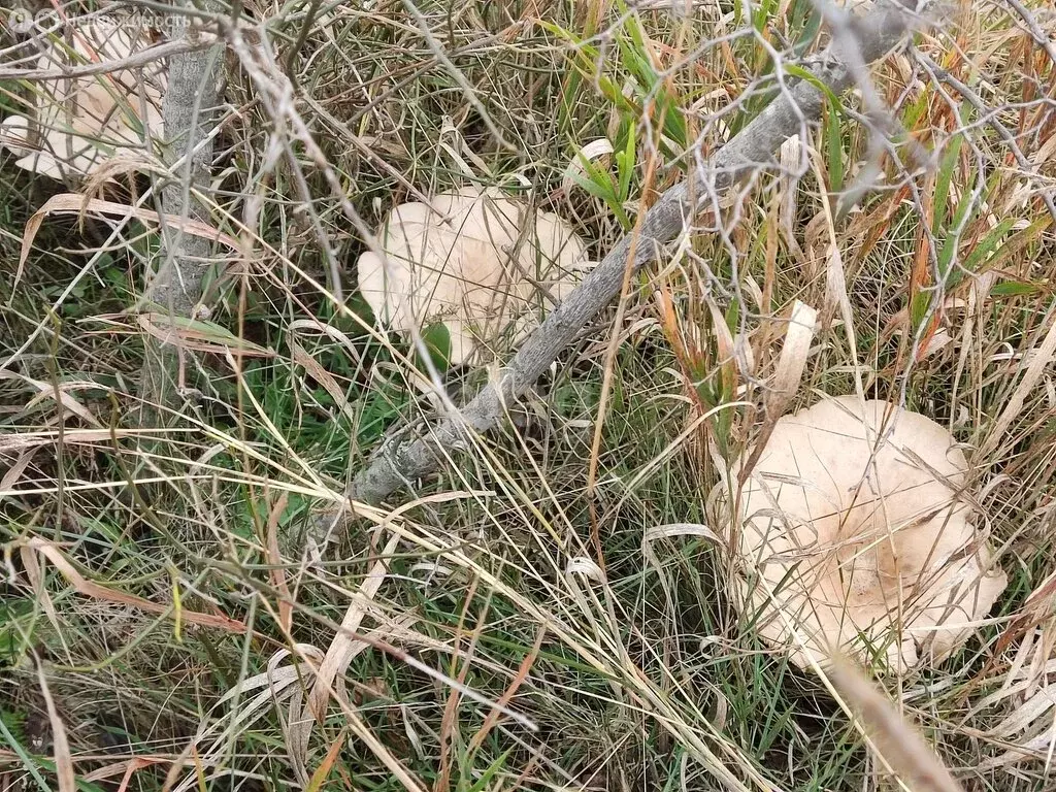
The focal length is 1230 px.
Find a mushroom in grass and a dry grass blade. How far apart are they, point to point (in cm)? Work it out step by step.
Mushroom in grass: pixel (862, 537), depth ≈ 86.0 cm
Dry grass blade: pixel (111, 209), depth ≈ 84.0 cm
Difference in the image plane ≈ 56.6 cm
Depth difference = 86.0 - 84.0 = 2.0 cm
Total distance = √(difference in the image plane² + depth difference²) = √(56.6² + 2.0²) = 56.6 cm
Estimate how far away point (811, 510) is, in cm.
92.4
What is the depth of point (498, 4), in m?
1.070
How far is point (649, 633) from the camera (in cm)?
93.7
